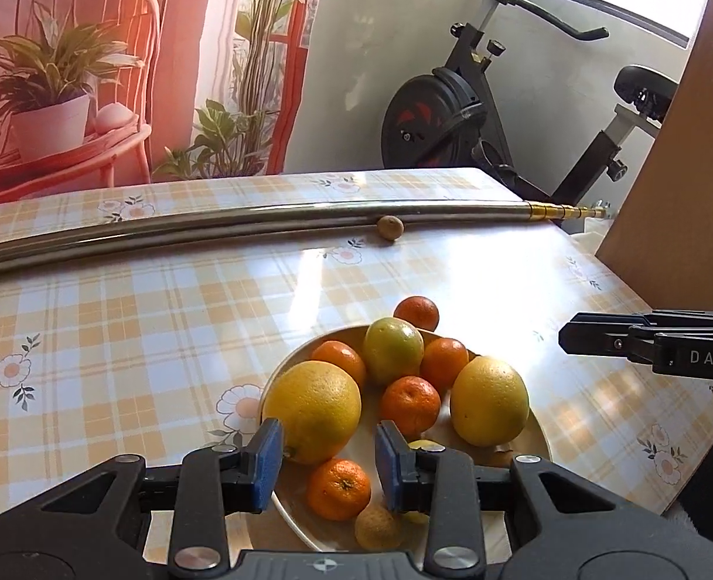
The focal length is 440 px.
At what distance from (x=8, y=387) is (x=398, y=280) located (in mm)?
347

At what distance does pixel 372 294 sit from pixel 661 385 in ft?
1.13

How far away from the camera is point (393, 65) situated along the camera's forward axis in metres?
1.51

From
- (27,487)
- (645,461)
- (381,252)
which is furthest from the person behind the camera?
(381,252)

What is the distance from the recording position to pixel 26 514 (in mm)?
54

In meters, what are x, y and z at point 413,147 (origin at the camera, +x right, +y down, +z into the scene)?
(0.196, -0.480, 1.413)

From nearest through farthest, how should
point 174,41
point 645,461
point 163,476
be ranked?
1. point 163,476
2. point 645,461
3. point 174,41

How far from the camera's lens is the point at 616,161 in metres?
0.85

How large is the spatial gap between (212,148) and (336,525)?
34.10 inches

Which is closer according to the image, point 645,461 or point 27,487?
point 27,487

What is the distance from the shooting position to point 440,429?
28.4cm

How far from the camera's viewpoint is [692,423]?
359 mm

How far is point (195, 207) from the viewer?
0.45m

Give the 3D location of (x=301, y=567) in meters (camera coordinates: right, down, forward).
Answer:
(-0.007, 0.039, 0.053)

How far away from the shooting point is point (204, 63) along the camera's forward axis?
0.74 meters

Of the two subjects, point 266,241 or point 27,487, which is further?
point 266,241

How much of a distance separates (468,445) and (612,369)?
22.8 cm

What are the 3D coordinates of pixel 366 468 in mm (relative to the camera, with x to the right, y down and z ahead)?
(7, 107, 248)

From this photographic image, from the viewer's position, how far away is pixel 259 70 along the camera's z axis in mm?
887

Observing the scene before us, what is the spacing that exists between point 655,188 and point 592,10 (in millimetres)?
902

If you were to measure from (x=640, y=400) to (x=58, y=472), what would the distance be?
1.623ft

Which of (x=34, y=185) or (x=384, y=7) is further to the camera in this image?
(x=384, y=7)

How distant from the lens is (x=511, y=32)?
128.8cm
